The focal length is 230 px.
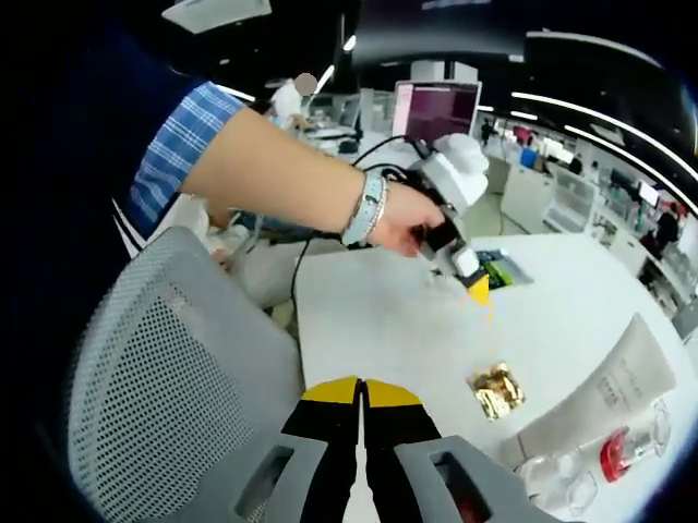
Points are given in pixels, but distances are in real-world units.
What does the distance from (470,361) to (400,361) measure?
0.090m

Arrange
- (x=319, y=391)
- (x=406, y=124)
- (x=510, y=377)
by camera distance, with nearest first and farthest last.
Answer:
(x=319, y=391)
(x=510, y=377)
(x=406, y=124)

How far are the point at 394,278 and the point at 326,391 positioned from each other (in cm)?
30.0

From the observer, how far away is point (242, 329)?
18.1 centimetres

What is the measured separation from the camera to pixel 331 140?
3.760 ft

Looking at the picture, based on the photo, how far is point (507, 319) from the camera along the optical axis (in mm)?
303

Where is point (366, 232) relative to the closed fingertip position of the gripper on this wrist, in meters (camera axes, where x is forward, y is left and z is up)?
(0.081, 0.008, 0.092)

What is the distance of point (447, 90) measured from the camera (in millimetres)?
439

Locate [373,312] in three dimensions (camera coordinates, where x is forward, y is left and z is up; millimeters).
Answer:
(316, -14, -55)

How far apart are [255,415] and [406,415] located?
14.3 centimetres

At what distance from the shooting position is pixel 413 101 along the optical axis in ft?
1.832

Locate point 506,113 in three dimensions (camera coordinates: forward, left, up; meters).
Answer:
(3.190, -2.921, 3.248)

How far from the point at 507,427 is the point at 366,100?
14.143 feet

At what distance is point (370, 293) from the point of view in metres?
0.345

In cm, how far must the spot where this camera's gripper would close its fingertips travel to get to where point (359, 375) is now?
12.7

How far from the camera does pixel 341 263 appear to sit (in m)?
0.404

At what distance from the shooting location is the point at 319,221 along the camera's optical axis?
201 mm

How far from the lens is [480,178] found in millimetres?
211

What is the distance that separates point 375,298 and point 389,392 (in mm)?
252

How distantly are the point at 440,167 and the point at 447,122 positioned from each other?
1.428ft

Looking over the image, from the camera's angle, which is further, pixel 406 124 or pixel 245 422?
pixel 406 124

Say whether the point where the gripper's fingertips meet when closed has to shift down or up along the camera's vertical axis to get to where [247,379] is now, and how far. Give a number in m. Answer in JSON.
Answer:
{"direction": "down", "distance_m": 0.033}

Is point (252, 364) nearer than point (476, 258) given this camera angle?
Yes

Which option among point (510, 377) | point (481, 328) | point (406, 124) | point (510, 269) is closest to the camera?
point (510, 377)

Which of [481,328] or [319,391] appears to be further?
[481,328]

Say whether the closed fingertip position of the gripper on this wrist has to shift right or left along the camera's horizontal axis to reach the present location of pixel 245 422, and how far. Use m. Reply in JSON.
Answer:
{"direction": "left", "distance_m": 0.101}

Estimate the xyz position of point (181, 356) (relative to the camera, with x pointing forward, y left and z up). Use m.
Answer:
(0.107, 0.117, -0.054)
